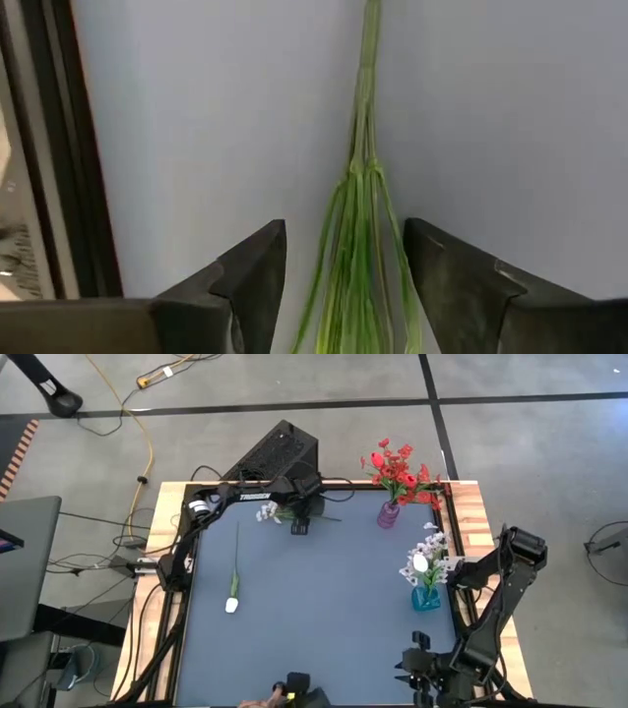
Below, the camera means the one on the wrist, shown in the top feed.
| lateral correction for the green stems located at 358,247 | 0.4 cm to the right |
